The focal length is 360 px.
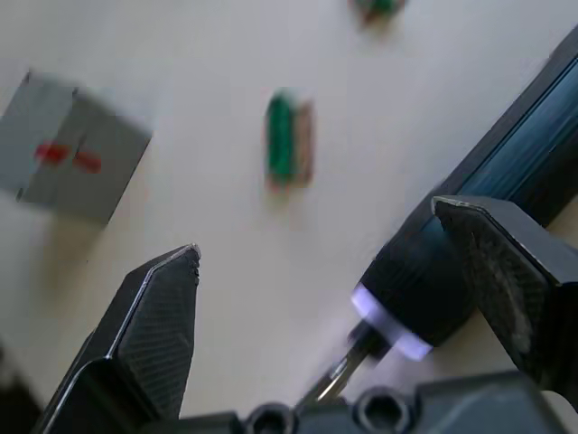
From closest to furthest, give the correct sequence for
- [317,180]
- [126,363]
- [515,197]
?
[126,363]
[515,197]
[317,180]

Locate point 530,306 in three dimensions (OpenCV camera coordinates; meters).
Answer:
(0.045, 0.017, 0.065)

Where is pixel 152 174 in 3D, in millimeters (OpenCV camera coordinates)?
(-105, -30, 268)

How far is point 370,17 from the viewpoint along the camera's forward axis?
0.217 meters

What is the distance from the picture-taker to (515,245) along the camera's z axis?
0.069m

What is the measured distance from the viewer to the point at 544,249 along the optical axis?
0.066m

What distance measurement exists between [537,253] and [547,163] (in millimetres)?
90

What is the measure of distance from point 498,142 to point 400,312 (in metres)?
0.079

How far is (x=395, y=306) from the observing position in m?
0.142

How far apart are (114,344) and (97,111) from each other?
216 mm

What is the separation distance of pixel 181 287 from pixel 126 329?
26 mm

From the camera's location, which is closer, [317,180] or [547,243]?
[547,243]

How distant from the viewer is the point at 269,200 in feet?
0.716

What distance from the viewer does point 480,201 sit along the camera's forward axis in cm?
8.6

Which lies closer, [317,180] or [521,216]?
[521,216]

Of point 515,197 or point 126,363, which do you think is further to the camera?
point 515,197

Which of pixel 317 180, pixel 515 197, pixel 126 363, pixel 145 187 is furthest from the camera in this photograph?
pixel 145 187

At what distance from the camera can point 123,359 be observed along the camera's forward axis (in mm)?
61

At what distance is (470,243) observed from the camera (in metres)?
0.086

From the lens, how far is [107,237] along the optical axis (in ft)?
0.886

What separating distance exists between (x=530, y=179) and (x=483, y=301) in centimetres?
7.6

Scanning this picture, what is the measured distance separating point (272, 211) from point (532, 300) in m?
0.162

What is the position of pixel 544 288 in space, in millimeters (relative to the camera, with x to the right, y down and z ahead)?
(44, 13, 61)
